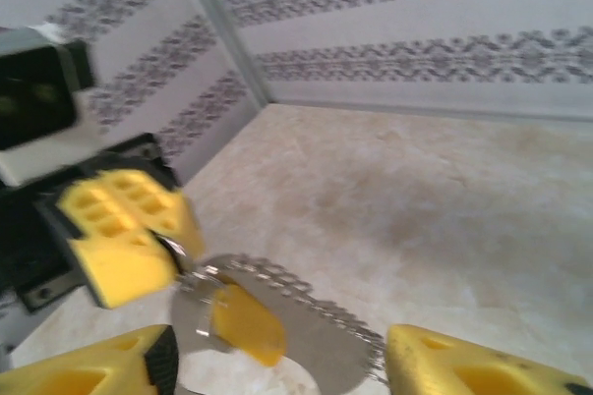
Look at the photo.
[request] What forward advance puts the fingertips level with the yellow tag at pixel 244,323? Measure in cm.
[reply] 5.4 centimetres or so.
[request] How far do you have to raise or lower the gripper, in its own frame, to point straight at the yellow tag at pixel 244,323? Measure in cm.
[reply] It's 4.6 centimetres down.
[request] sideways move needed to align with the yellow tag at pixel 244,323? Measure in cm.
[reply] It's 1.5 centimetres to the left.
